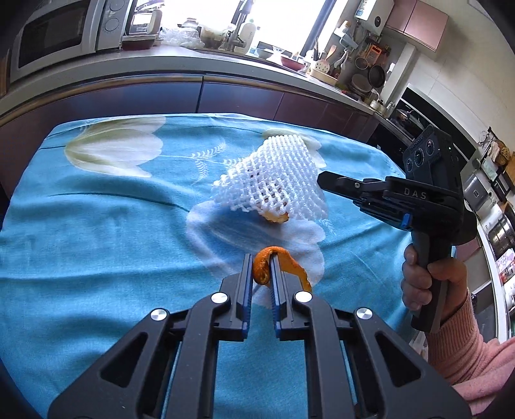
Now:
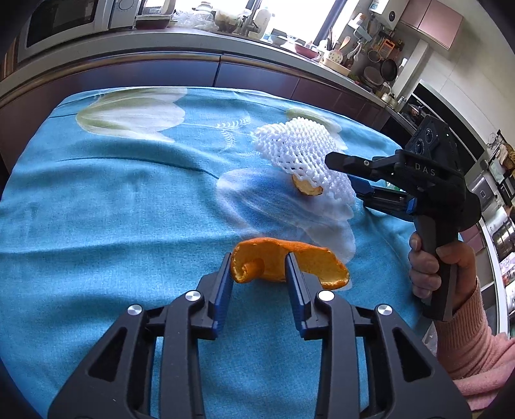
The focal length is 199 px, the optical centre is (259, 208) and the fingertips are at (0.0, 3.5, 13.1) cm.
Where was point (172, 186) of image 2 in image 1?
[148, 221]
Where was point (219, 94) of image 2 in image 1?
[196, 122]
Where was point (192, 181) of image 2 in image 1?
[165, 215]
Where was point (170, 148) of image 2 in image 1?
[146, 183]
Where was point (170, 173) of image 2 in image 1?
[146, 208]
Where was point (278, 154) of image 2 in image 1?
[248, 182]
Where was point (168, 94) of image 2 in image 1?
[148, 125]
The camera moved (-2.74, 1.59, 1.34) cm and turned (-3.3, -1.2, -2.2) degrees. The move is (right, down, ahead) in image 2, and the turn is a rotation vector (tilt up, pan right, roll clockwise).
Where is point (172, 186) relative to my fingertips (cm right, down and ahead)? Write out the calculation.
Match in image 1: (148, 221)
Lens distortion: too large to triangulate
Depth ≈ 14.9 cm
Right of the camera ≈ -7.0 cm
Down from the camera ≈ -1.8 cm
Offset = (right, down, depth) - fingertips = (-7.0, -1.8, 14.9) - (0.0, 3.5, 13.1) = (-7.0, -5.3, 1.8) cm
If I closed now, would that point be between the fingertips? no
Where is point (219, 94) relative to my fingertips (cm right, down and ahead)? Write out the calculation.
Match in image 1: (196, 122)
Lens distortion: too large to triangulate
Depth ≈ 26.1 cm
Right of the camera ≈ -6.1 cm
Down from the camera ≈ -17.2 cm
Offset = (right, down, depth) - fingertips = (-6.1, -17.2, 26.1) - (0.0, 3.5, 13.1) = (-6.1, -20.7, 13.0) cm
If I closed now, would that point be between the fingertips? no
